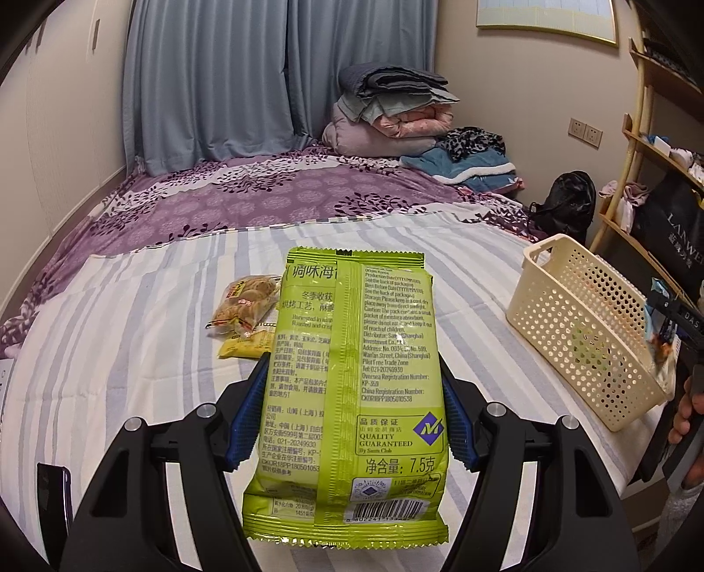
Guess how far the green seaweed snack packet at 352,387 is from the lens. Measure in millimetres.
91
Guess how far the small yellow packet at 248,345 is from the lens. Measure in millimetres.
279
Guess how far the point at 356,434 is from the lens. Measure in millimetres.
82
